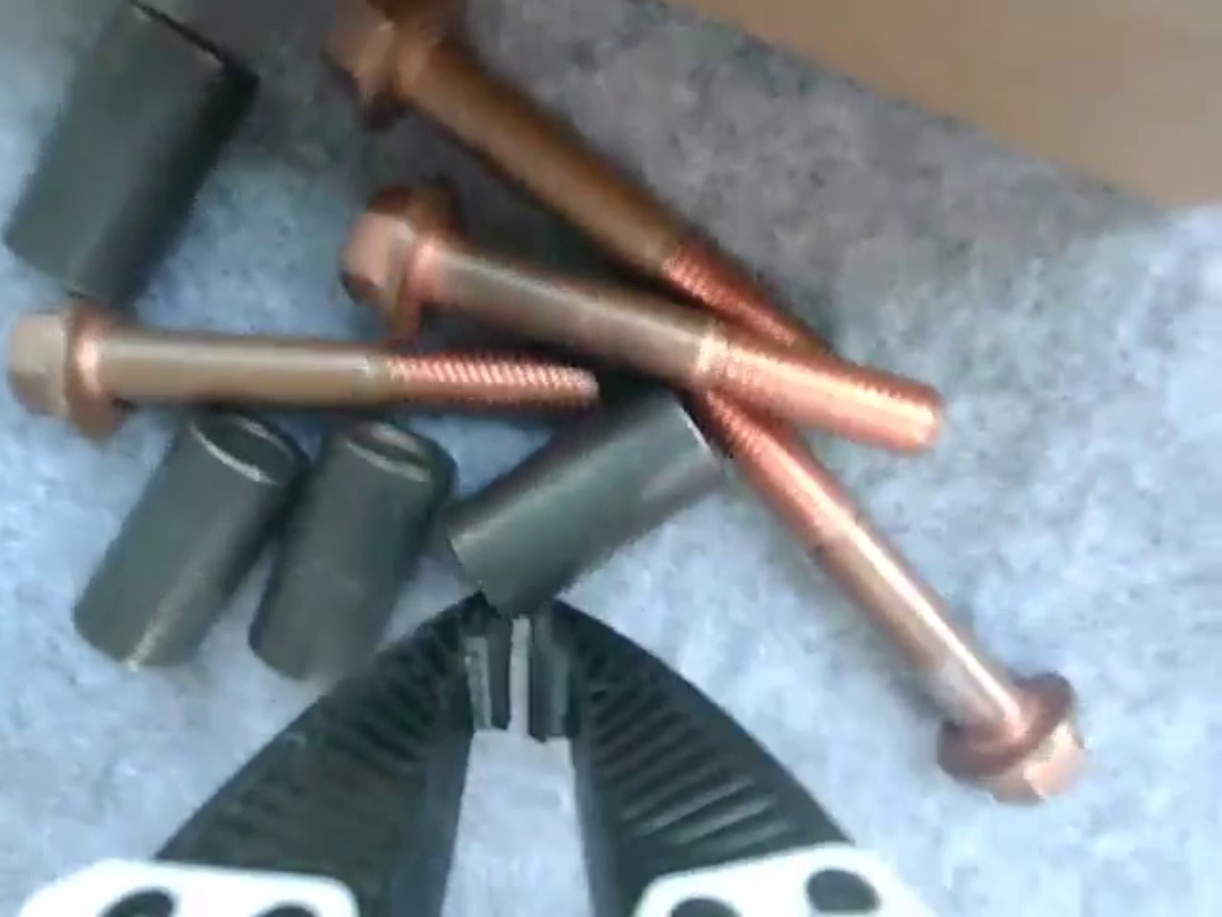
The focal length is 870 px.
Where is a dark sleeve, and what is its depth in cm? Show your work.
Pixel: (573, 503)
Edge pixels: (465, 576), (692, 422)
Apparent span = √((692 − 465)² + (576 − 422)²) = 274 px
True span ≈ 3.6 cm
Distance from the camera = focal length × true span ÷ apparent span = 870 × 3.6 ÷ 274 = 11.4 cm
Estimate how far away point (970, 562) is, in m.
0.122
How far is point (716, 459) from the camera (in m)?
0.114
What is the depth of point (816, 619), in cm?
12.5
